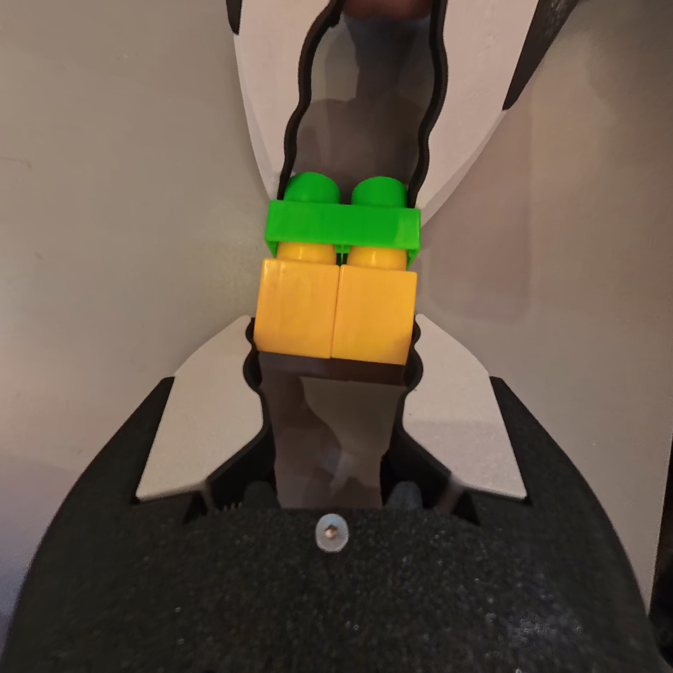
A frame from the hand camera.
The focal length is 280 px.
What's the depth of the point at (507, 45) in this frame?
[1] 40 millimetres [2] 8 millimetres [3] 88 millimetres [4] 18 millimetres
[3]
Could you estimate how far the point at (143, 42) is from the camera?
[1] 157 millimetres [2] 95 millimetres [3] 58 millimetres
[1]
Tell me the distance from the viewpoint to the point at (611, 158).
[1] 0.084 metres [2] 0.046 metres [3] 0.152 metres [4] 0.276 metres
[3]
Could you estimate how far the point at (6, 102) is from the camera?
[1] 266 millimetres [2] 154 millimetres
[2]
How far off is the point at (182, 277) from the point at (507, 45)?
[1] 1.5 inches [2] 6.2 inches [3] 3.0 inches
[2]
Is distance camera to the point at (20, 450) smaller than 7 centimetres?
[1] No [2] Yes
[1]
